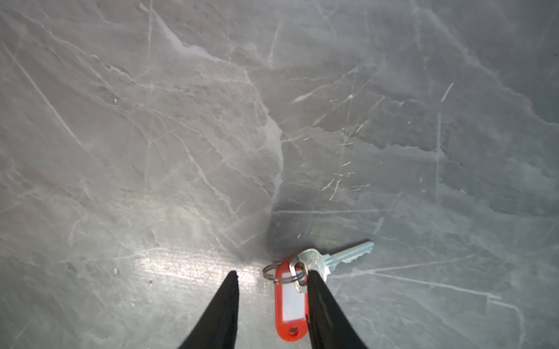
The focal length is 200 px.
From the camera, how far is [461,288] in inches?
4.93

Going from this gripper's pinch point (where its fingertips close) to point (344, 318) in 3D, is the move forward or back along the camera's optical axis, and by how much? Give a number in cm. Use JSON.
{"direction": "back", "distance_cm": 2.9}

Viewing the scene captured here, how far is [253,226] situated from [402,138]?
0.334 feet

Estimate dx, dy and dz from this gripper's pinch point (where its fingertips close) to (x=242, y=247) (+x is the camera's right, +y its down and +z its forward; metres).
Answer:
(-0.017, -0.006, 0.025)

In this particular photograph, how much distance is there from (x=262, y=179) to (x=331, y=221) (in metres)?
0.049

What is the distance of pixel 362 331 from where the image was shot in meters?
0.126

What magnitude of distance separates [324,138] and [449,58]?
85 millimetres

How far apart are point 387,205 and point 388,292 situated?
0.053m

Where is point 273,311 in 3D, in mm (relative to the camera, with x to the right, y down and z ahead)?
(1, 84, 123)

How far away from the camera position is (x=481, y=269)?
0.125 metres

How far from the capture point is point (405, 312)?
4.94 inches

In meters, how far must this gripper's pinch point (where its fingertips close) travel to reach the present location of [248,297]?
0.039

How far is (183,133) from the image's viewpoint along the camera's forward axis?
0.113 meters

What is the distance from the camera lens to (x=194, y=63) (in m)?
0.110

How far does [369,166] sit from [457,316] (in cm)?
11.0

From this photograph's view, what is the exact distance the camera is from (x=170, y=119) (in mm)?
112

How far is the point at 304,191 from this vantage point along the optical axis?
0.117 metres

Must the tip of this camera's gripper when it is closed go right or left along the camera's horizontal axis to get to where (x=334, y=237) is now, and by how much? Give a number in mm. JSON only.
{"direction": "right", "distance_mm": 39}

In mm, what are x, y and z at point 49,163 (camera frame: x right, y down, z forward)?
(-127, -2, 112)

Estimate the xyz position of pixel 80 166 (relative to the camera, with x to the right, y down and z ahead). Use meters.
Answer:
(-0.110, -0.001, 0.112)

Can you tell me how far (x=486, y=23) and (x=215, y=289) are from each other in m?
0.217

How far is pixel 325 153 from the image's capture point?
0.116 m
